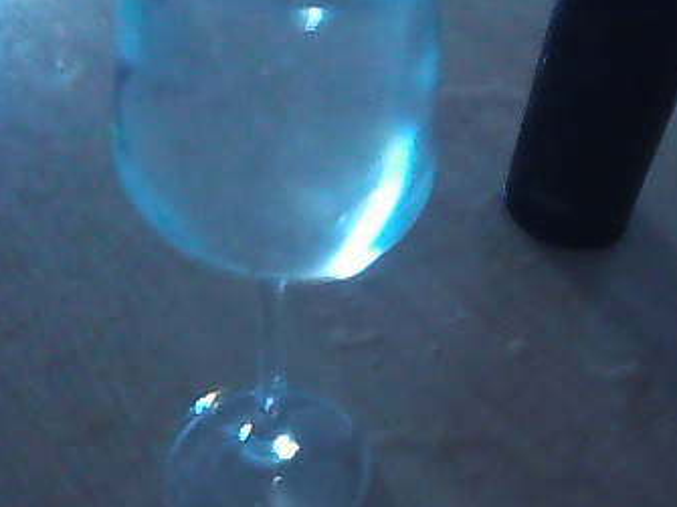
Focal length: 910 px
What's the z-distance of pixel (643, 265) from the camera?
43.5 cm
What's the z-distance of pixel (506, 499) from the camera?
33.5 cm
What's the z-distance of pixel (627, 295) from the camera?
42.0 cm
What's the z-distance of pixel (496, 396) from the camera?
37.1 cm
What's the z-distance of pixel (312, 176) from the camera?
20.2 cm
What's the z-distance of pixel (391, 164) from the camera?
21.0 cm
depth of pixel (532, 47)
57.5 cm
